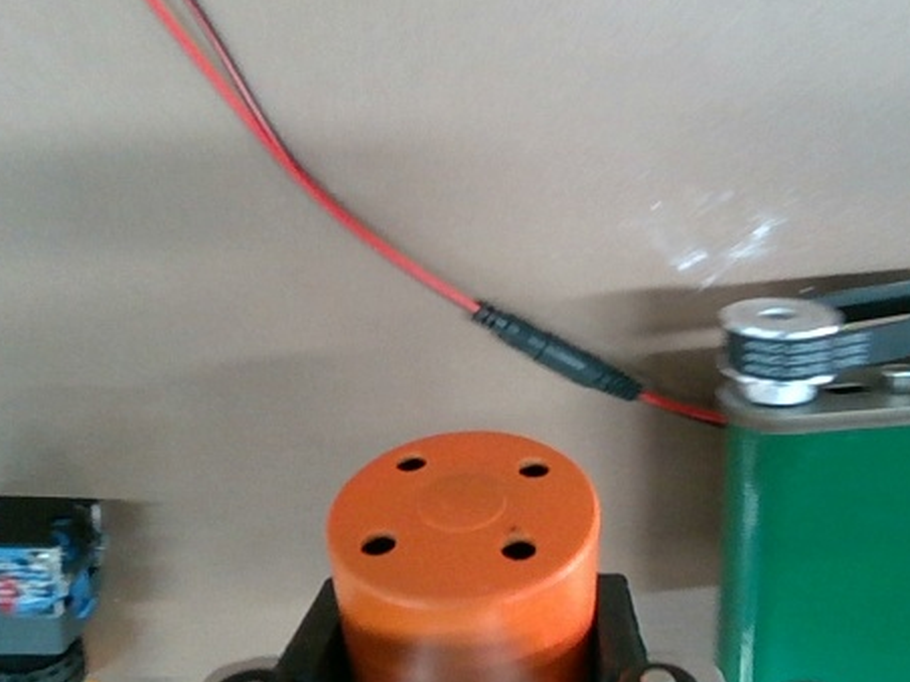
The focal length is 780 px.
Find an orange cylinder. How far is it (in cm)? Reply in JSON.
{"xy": [464, 536], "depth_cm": 12.5}
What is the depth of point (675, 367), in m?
0.260
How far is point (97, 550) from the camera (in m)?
0.256
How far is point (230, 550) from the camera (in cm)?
26.7
